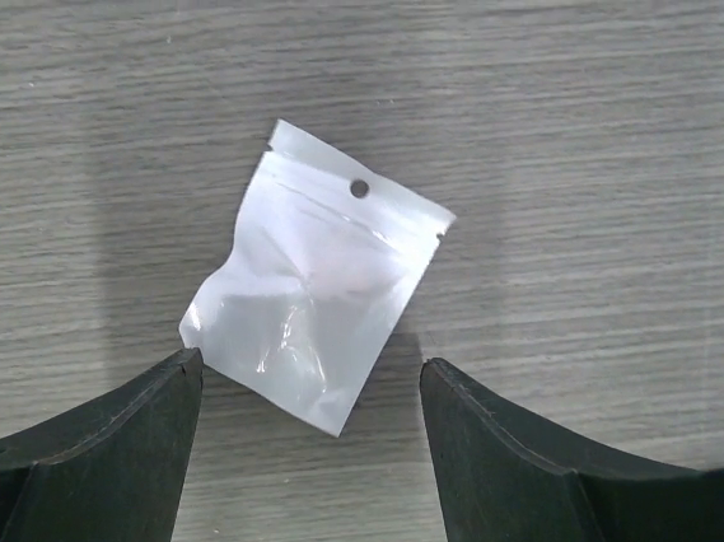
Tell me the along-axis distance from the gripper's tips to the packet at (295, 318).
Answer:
0.4 in
